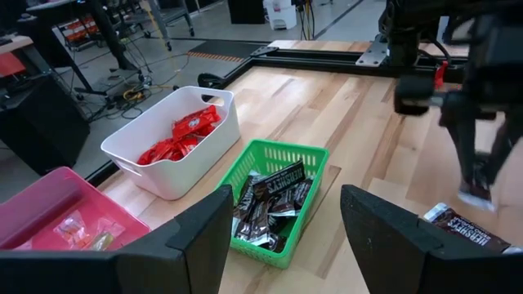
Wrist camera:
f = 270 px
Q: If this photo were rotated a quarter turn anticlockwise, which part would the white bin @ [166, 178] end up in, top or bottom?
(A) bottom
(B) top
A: A
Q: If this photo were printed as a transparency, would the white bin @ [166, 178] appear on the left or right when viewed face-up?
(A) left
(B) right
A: A
